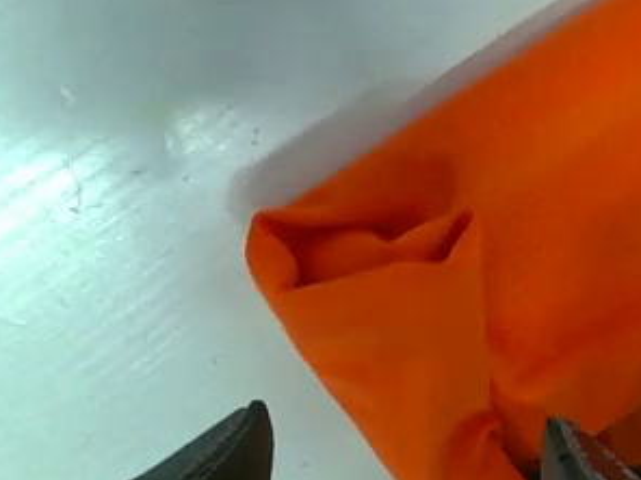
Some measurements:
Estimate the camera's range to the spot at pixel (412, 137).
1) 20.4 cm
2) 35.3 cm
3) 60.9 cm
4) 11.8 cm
1)
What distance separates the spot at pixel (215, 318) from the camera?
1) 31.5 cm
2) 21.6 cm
2)
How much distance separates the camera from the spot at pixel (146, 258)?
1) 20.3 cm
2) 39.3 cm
1)
